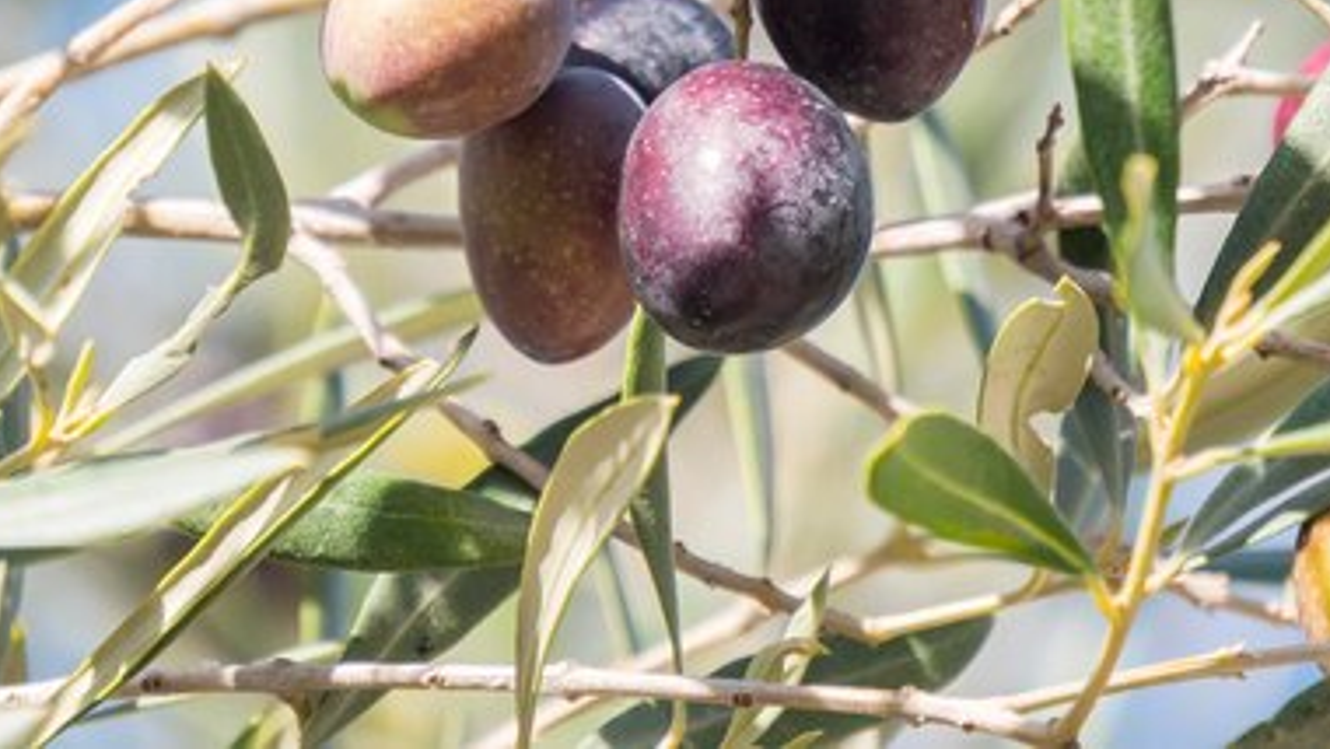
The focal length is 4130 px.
Input: Report the depth value at the ripening olive at (743, 208). Round it.
Output: Somewhere near 12 inches.
Input: How far from the camera would you say the spot at pixel (428, 103) is? Round it.
Output: The depth is 13 inches.
Input: Give an estimate of the distance between the ripening olive at (743, 208) and the cluster of olives at (659, 68). Round it.
Output: Around 2 inches.
